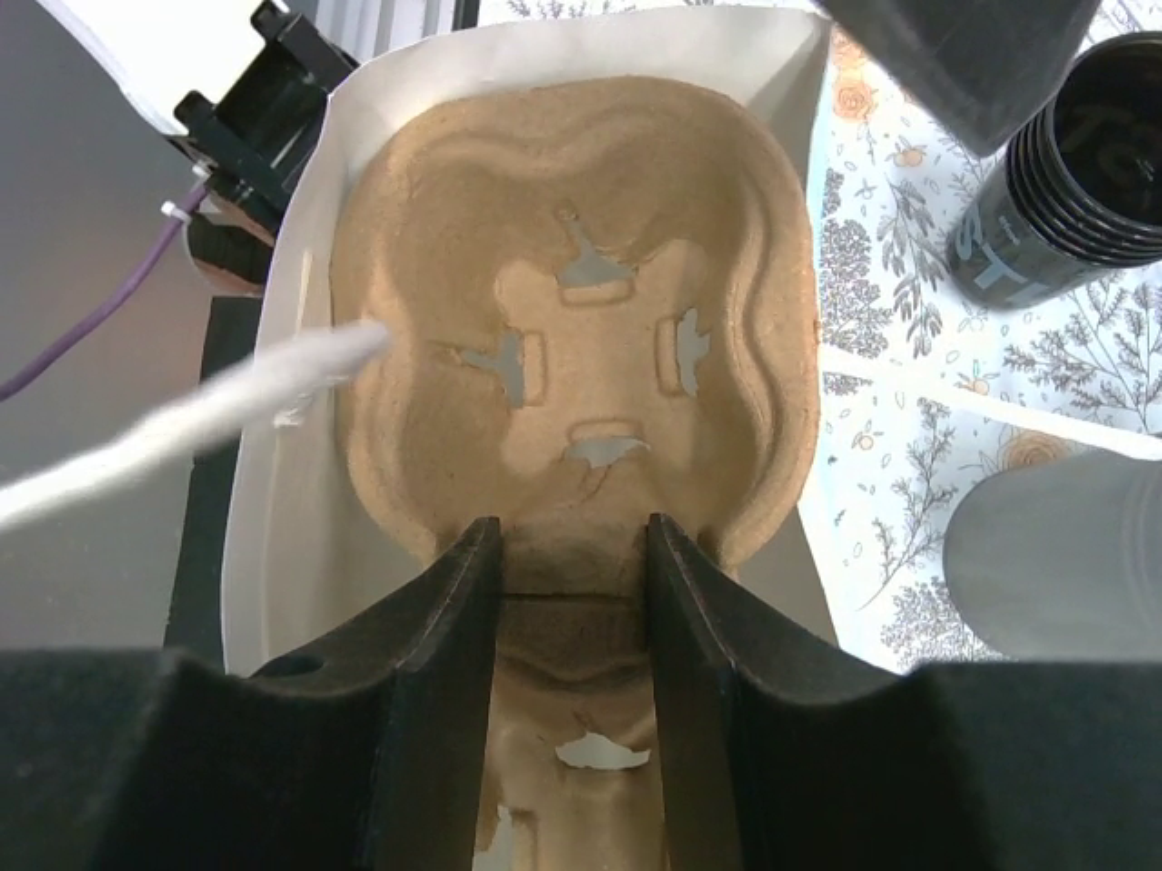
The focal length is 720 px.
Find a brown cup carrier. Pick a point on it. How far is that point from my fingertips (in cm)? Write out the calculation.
Where the fingertips would meet: pixel (575, 535), depth ≈ 14.9 cm
Brown cup carrier: pixel (558, 222), depth ≈ 16.7 cm
Forward = object depth − fingertip depth = 16.7 − 14.9 = 1.8 cm
Right of the fingertips ≈ -0.4 cm
Down from the fingertips ≈ -7.1 cm
Distance = √(forward² + right² + down²) = √(1.8² + (-0.4)² + (-7.1)²) = 7.3 cm
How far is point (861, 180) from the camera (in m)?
0.418
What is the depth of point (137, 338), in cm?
42.0
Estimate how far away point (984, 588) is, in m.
0.341
